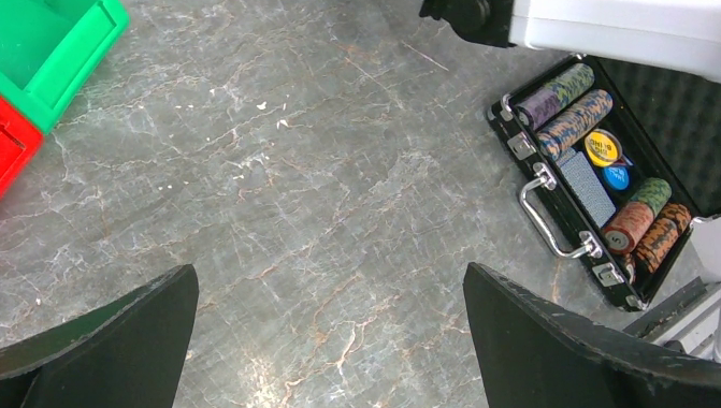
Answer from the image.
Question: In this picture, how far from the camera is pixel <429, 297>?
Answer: 45.2 centimeters

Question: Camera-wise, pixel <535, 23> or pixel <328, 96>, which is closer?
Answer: Pixel <535, 23>

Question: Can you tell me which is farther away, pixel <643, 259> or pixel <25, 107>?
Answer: Pixel <643, 259>

